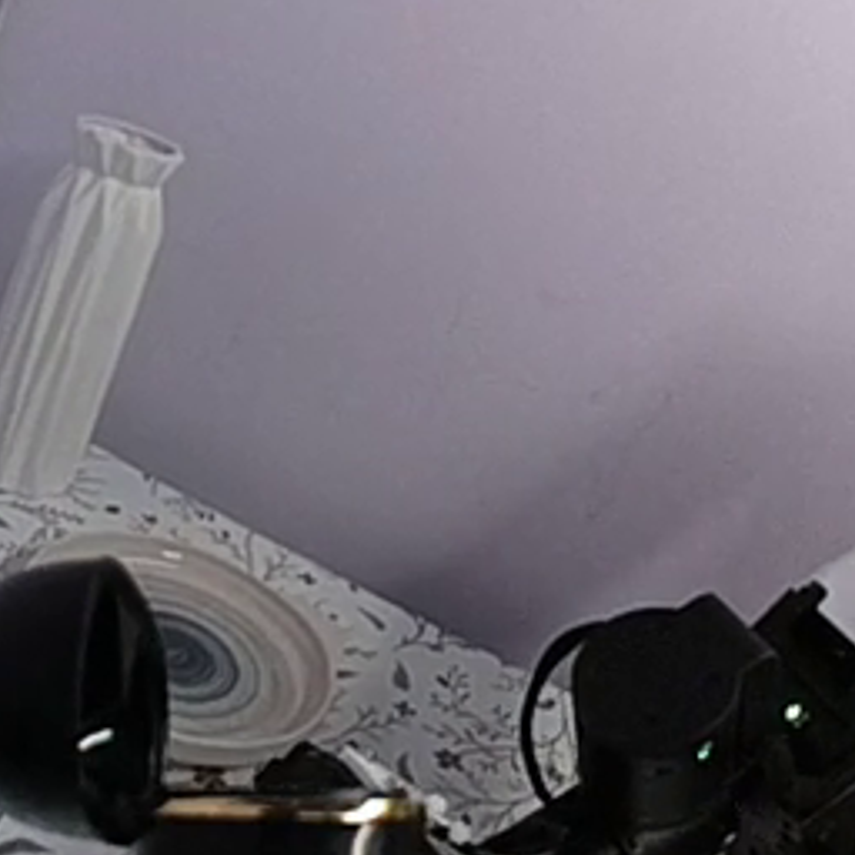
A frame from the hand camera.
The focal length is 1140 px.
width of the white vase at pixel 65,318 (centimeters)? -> 7.7 centimeters.
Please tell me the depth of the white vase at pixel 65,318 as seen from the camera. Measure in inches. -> 26.9 inches.
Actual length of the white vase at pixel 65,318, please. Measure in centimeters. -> 24.0 centimeters.
